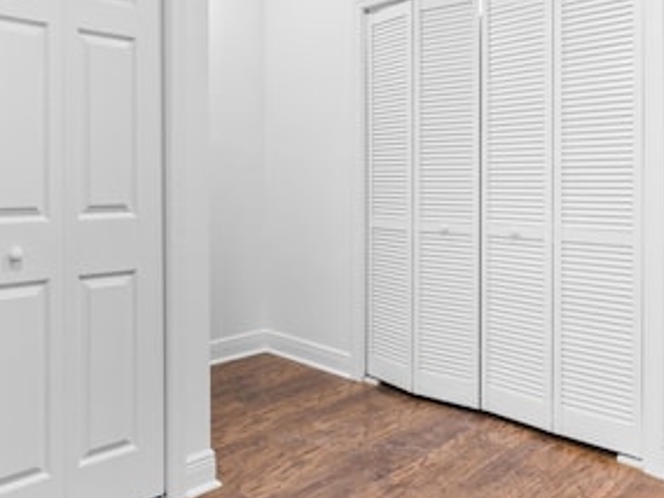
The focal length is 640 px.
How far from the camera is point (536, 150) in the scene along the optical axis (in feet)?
9.99

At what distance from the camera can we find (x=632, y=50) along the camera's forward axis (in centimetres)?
277

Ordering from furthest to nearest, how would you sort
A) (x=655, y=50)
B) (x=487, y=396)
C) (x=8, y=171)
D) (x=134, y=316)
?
1. (x=487, y=396)
2. (x=655, y=50)
3. (x=134, y=316)
4. (x=8, y=171)

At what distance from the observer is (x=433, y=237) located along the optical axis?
3415 millimetres

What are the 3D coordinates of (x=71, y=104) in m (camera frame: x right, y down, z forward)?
(-0.79, -0.44, 1.78)

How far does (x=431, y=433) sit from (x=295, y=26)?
2337mm

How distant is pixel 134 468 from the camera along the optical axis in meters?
2.08

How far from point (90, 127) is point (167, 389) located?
0.93 meters

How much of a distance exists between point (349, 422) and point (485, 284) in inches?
35.4

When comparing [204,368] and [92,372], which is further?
[204,368]

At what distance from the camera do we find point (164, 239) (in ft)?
6.97

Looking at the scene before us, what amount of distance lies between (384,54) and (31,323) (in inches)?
94.8

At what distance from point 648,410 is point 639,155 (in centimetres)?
96

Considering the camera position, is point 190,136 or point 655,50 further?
point 655,50

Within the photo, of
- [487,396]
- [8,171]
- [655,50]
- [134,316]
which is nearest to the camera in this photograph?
[8,171]

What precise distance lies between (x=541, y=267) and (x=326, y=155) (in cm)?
127

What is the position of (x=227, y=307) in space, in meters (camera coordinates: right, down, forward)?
(-0.66, 0.35, 3.92)

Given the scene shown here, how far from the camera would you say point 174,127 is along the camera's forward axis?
2.07 m

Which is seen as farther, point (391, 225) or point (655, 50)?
point (391, 225)

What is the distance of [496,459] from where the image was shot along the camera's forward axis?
2849 mm

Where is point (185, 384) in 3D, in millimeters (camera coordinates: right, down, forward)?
(-519, 469, 2210)

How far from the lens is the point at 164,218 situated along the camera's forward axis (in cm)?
212

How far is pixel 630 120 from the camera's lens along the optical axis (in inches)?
110
